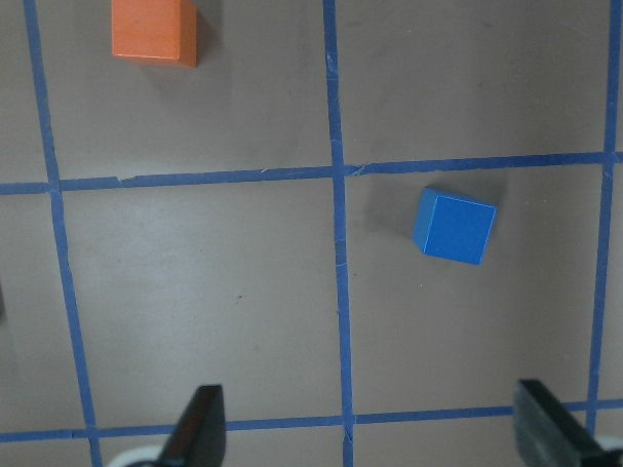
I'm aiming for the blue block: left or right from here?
Easy: right.
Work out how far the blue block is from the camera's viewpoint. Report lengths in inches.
Looks like 15 in.
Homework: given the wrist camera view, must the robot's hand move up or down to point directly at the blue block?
Camera frame says up.
